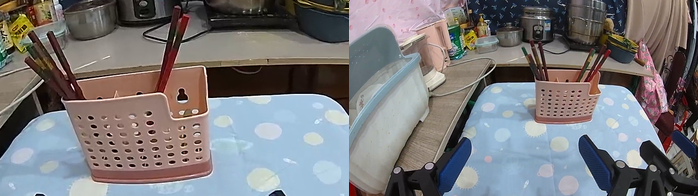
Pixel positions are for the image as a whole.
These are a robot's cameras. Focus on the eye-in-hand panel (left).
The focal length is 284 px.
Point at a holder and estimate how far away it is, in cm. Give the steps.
Position in the image: (144, 128)
Endpoints: (76, 136), (208, 120)
Apparent size = √((208 − 76)² + (136 − 120)²) = 133 px
Actual size ≈ 17.9 cm
Depth = focal length × actual size ÷ apparent size = 284 × 17.9 ÷ 133 = 38.2 cm
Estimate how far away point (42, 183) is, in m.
0.431
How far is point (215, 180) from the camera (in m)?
0.393
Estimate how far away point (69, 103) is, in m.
0.344
